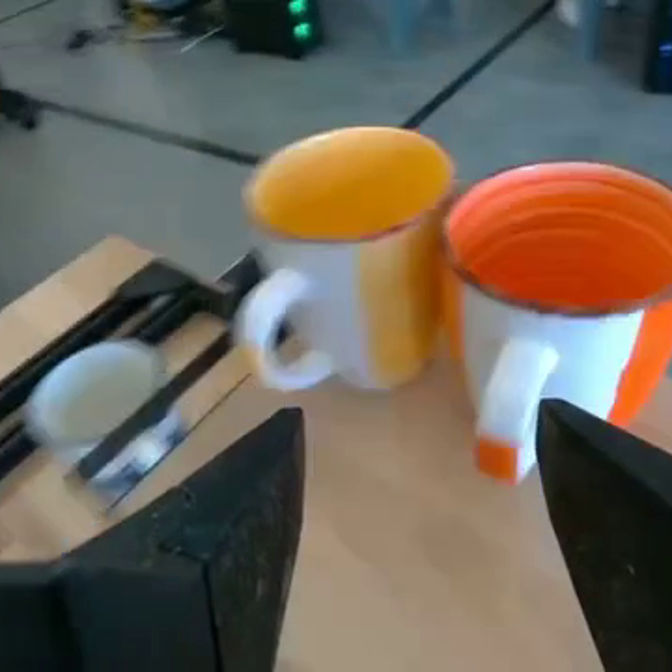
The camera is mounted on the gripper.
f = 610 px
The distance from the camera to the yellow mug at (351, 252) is 23.4 centimeters.
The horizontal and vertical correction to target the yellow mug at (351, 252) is 1.5 centimeters left and 0.4 centimeters up.
